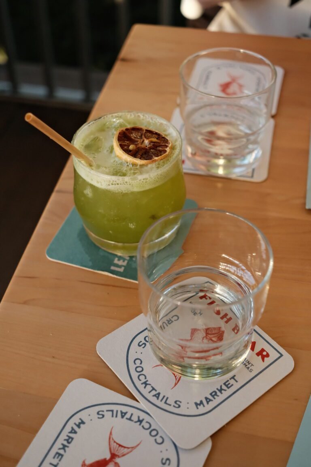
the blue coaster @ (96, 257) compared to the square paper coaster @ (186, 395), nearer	the square paper coaster
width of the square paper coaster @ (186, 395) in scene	8.4 cm
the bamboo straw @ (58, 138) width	0.6 cm
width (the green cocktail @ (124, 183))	7.8 cm
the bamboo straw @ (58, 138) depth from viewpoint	54.2 cm
